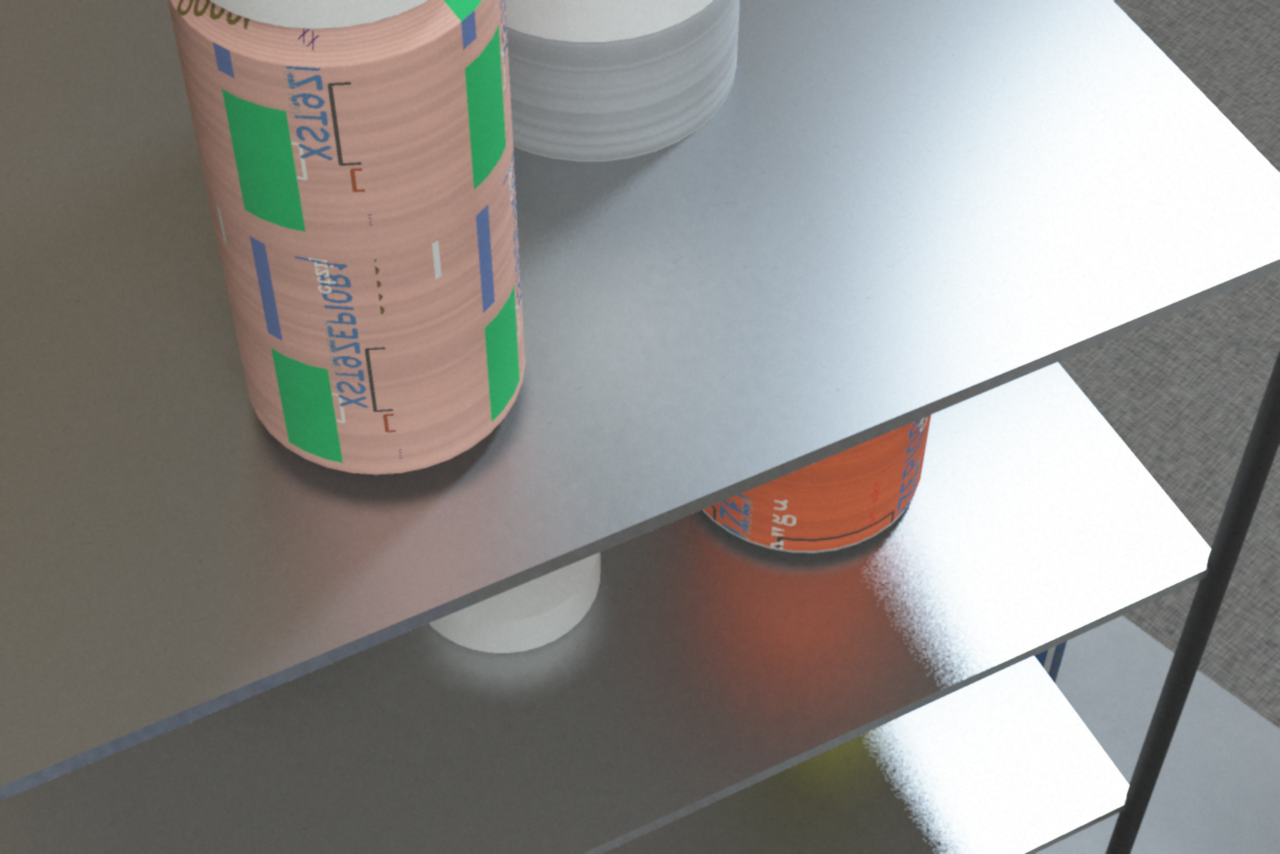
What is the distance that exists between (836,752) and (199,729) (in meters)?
0.249

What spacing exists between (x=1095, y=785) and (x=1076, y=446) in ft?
0.483

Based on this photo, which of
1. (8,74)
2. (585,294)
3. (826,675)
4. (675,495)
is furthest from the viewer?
(826,675)

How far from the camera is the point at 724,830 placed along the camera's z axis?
0.769 metres

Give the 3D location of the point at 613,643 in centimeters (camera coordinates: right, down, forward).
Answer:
(-0.8, 6.2, 64.9)

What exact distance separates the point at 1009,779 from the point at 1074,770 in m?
0.023

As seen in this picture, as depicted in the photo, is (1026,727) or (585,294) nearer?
(585,294)

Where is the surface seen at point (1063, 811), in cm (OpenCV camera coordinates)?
(14.4, 13.1, 77.4)

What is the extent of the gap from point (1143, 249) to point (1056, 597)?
0.140 meters

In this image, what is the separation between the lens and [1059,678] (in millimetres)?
978

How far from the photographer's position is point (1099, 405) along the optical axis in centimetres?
185.3

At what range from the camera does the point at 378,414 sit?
1.598 ft

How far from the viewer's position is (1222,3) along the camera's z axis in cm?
216.0

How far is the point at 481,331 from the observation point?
0.483 metres

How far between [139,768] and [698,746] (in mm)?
154

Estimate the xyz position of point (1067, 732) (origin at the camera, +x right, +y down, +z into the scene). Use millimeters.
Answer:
(149, 107, 794)

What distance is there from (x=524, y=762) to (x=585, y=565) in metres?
0.059

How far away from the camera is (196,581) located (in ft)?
1.616

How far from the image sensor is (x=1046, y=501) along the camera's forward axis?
26.83 inches

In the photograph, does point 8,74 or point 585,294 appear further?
point 8,74

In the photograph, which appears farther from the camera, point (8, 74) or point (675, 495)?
point (8, 74)

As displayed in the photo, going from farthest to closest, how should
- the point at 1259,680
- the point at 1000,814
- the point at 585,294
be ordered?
1. the point at 1259,680
2. the point at 1000,814
3. the point at 585,294

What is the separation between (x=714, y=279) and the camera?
21.58 inches
